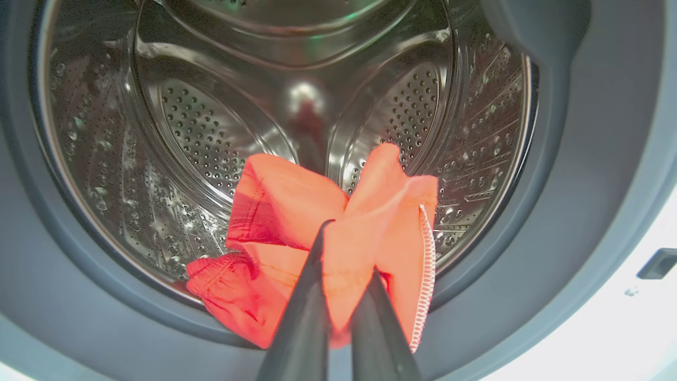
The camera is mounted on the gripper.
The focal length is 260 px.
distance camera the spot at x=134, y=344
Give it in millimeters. 178 millimeters
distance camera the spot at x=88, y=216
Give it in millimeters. 199 millimeters
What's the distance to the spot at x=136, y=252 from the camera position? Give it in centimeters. 22.4 centimeters
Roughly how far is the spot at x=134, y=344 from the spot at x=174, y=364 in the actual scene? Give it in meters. 0.032 meters
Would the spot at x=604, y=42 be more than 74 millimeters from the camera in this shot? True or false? true
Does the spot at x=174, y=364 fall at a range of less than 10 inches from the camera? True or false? true
